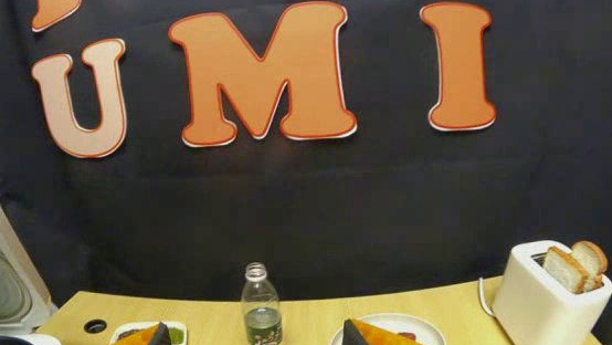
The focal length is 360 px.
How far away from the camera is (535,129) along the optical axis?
2.350 feet

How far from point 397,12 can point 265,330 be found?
72.2 centimetres

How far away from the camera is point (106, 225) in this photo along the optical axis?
2.603ft

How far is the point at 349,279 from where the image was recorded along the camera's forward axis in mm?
814

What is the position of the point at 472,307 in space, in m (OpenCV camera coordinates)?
(0.359, 0.314, 0.634)

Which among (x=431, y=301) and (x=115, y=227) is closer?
(x=431, y=301)

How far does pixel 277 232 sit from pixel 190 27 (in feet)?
1.796

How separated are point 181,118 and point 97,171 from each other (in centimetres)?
27.3

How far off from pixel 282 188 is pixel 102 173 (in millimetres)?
441

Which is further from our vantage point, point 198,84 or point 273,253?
point 273,253

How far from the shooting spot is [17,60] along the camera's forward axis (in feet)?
2.166

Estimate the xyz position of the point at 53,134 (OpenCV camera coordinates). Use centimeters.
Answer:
(-62.8, -11.1, 71.9)

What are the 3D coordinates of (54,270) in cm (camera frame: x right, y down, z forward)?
(-75.5, 34.9, 84.3)

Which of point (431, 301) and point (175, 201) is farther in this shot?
point (175, 201)

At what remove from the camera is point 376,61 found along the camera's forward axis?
27.06 inches

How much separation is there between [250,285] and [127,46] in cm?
62.5

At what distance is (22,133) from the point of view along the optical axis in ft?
2.358

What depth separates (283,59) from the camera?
68.5 centimetres

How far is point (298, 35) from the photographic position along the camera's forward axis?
672 millimetres

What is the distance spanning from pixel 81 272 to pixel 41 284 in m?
0.581

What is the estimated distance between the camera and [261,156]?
2.429 ft
